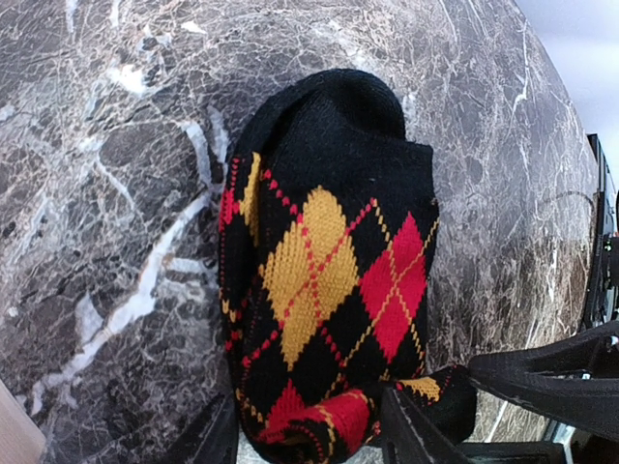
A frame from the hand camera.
In camera coordinates, the marble table at pixel column 107, row 243 has a depth of 84 mm.
The marble table at pixel column 107, row 243 lies at a distance from the argyle sock at pixel column 329, row 280 of about 68 mm.
The distance of pixel column 329, row 256 from pixel column 333, row 37 is about 96 mm.
Between pixel column 329, row 256 and pixel column 451, row 45, the one closer to the camera is pixel column 329, row 256.
Pixel column 93, row 27 has a depth from the camera of 82 mm.
Out of pixel column 333, row 37 and the argyle sock at pixel column 329, row 280, closest to the camera is the argyle sock at pixel column 329, row 280.
